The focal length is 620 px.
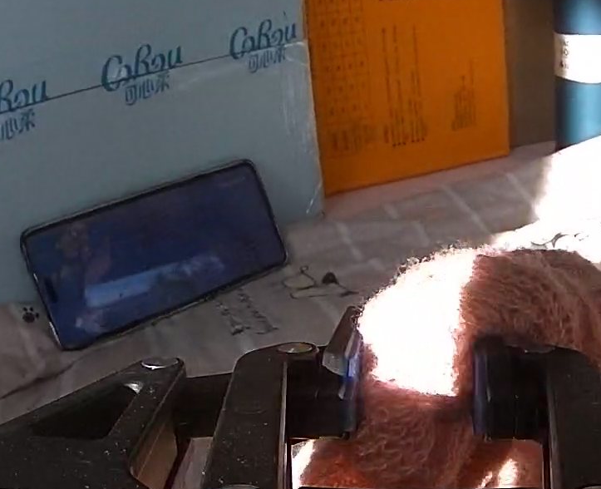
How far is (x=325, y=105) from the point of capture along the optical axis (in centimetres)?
49.2

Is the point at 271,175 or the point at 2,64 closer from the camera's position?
the point at 2,64

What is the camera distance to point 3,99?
311 millimetres

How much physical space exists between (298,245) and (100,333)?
0.146 m

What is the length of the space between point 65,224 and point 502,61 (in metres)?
0.388

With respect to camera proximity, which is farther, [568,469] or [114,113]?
[114,113]

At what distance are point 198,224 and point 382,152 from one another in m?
0.201

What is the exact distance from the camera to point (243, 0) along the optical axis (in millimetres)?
378

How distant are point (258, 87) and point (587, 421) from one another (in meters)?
0.358

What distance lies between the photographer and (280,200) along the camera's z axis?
43.9 cm

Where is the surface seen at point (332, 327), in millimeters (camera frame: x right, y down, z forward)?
(15, 41, 308)

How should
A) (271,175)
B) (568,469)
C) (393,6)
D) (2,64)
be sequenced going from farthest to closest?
(393,6), (271,175), (2,64), (568,469)

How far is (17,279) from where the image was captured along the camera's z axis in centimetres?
34.3

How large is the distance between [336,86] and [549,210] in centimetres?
19.6

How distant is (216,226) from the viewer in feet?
1.275

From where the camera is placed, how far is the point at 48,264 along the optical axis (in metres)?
0.338

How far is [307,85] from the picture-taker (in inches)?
16.74

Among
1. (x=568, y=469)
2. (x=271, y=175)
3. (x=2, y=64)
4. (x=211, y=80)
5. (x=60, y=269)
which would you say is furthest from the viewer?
(x=271, y=175)

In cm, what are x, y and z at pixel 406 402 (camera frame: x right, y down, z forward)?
(1.9, 3.0, 11.1)

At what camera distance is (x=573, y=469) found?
0.066m

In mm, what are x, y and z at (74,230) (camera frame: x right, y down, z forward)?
(-133, -5, 347)

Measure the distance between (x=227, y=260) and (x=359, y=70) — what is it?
203 millimetres

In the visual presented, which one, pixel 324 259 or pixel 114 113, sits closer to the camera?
pixel 114 113
